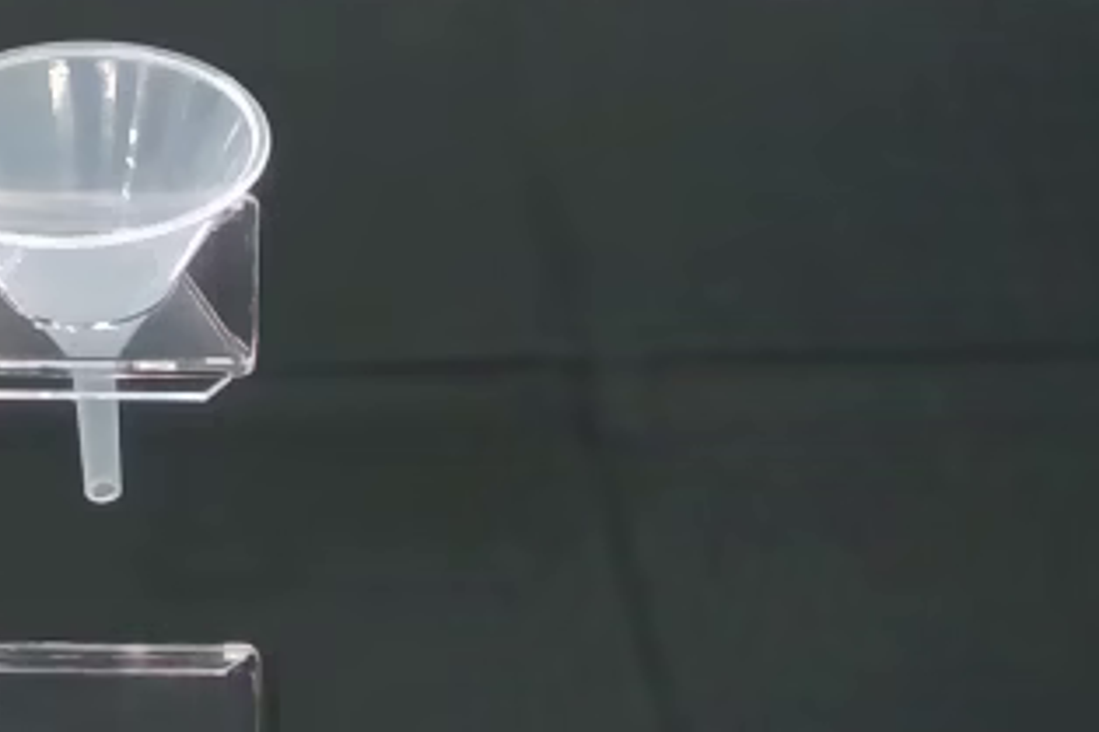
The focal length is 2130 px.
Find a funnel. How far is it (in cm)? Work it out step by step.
Pixel: (78, 166)
Edge pixels: (10, 299), (266, 142)
Apparent size = sqrt((266 - 10)**2 + (299 - 142)**2) = 300 px
Actual size ~ 7.1 cm
Depth = focal length * actual size / apparent size = 2130 * 7.1 / 300 = 50.4 cm
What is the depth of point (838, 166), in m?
0.899
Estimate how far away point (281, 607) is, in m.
0.699
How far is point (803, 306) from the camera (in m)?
0.824
